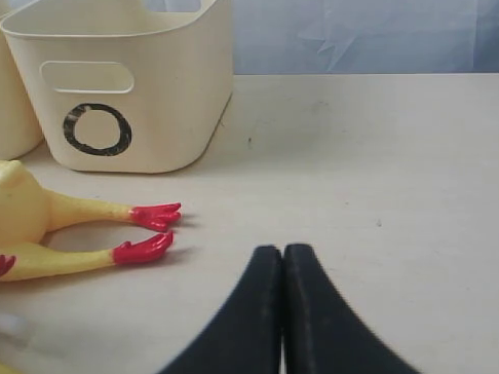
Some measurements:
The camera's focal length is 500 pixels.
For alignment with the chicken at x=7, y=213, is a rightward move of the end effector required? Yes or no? No
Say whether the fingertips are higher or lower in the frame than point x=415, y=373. Higher
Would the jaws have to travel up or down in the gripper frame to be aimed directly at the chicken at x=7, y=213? down
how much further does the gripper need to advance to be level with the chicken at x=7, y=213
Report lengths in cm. 22.5
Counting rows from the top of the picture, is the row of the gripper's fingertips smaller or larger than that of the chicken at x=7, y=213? Larger
